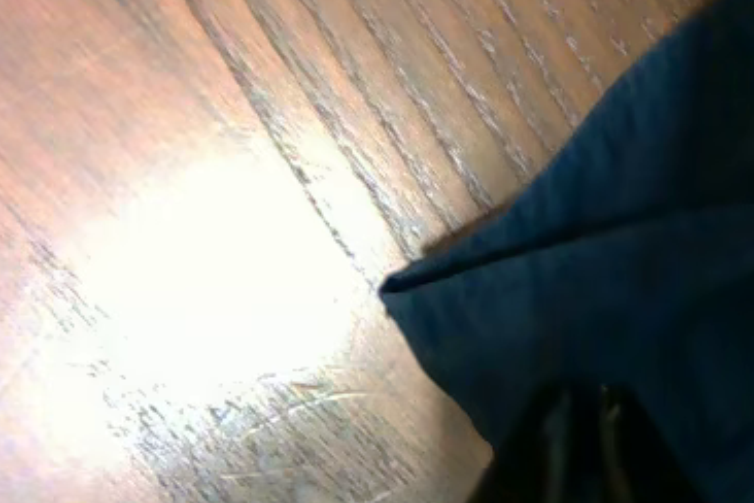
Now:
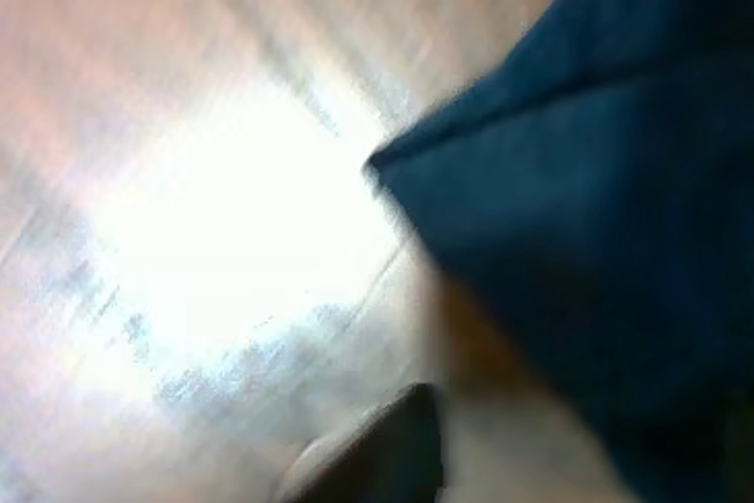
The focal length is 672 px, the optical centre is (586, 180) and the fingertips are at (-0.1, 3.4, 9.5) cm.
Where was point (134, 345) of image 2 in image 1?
[140, 439]
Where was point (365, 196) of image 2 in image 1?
[372, 310]
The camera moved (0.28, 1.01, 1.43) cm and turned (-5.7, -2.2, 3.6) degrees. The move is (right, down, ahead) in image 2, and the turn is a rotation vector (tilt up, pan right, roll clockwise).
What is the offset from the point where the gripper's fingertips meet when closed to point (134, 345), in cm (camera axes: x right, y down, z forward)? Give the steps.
Same point in image 1: (140, 439)
Lens distortion: small
With the camera's turn undone = (140, 439) rotated by (5.7, 2.2, -3.6) degrees = (204, 385)
Parallax in x = 204 − 134 = 70 px
Pixels from centre = 204 − 586 = -382 px
Depth = (focal length × move right − pixels from centre × move ahead) / parallax = (672 × 0.28 − (-382) × 1.43) / 70 = (188.16 − (-546.26)) / 70 = 734.42 / 70 = 10.5 cm
Right of the camera = (x − centre x) × depth / focal length = (134 − 586) × 10.5 / 672 = -7.1 cm
Down from the camera = (y − centre y) × depth / focal length = (345 − 180) × 10.5 / 672 = 2.6 cm
Offset = (right, down, depth) − fingertips = (-7.1, 2.6, 10.5) − (-0.1, 3.4, 9.5) = (-7.0, -0.8, 1.0) cm
Between the fingers? no
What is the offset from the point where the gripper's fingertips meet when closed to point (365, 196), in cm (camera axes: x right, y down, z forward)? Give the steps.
Same point in image 1: (372, 310)
Lens distortion: small
With the camera's turn undone = (372, 310) rotated by (5.7, 2.2, -3.6) degrees = (409, 253)
Parallax in y = 253 − 196 = 57 px
Pixels from centre = 253 − 180 = 73 px
Depth = (focal length × move down − pixels from centre × move ahead) / parallax = (672 × 1.01 − 73 × 1.43) / 57 = (678.72 − 104.39) / 57 = 574.33 / 57 = 10.1 cm
Right of the camera = (x − centre x) × depth / focal length = (365 − 586) × 10.1 / 672 = -3.3 cm
Down from the camera = (y − centre y) × depth / focal length = (196 − 180) × 10.1 / 672 = 0.2 cm
Offset = (right, down, depth) − fingertips = (-3.3, 0.2, 10.1) − (-0.1, 3.4, 9.5) = (-3.2, -3.2, 0.6) cm
Between the fingers? no
